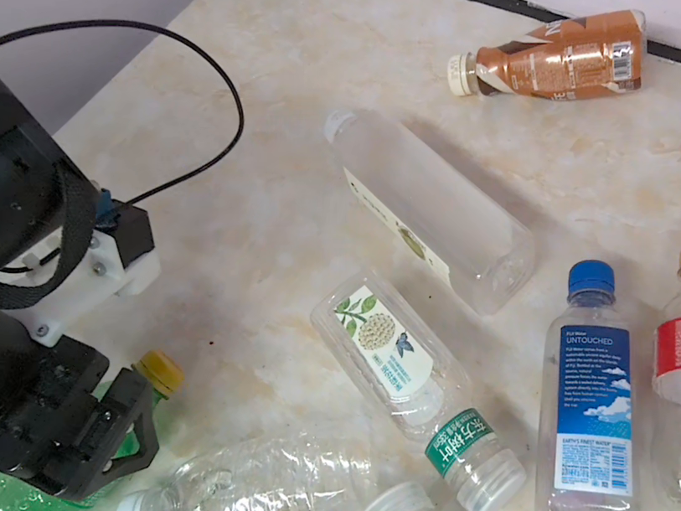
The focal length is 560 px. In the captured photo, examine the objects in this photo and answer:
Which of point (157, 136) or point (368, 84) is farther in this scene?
point (157, 136)

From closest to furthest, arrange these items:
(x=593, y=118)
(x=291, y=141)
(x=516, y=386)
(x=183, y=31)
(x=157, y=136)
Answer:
(x=516, y=386) → (x=593, y=118) → (x=291, y=141) → (x=157, y=136) → (x=183, y=31)

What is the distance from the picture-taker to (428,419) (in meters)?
0.32

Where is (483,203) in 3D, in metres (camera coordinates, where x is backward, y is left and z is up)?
(-0.387, -0.102, 0.034)

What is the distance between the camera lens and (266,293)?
0.47 meters

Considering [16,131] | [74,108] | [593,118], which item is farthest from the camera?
[74,108]

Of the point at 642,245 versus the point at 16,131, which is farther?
the point at 642,245

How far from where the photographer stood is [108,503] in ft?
1.36

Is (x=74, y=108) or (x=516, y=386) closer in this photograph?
(x=516, y=386)

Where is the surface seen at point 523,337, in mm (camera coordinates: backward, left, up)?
(-380, -131, -54)

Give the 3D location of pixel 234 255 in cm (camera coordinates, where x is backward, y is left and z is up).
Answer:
(-49.5, 8.2, -0.2)

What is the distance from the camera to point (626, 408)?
0.28 meters

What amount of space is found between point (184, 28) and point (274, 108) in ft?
0.58

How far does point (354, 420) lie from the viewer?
0.39 meters

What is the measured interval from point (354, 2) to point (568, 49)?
0.880 feet

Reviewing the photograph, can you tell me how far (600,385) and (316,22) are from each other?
0.47 metres

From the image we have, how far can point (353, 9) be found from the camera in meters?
0.62

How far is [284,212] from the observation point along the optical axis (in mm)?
504

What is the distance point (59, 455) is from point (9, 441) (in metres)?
0.02

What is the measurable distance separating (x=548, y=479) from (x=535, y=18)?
0.42 meters

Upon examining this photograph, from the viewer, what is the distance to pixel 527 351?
1.228ft

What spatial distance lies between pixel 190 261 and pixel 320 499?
0.737 ft

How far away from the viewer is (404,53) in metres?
0.56
